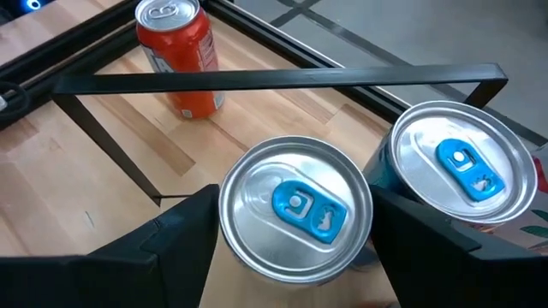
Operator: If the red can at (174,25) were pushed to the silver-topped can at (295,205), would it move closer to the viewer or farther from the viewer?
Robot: closer
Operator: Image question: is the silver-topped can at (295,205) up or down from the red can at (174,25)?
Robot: down
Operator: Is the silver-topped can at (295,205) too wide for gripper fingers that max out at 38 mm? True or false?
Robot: true
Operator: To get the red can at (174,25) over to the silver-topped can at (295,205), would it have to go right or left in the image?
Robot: right
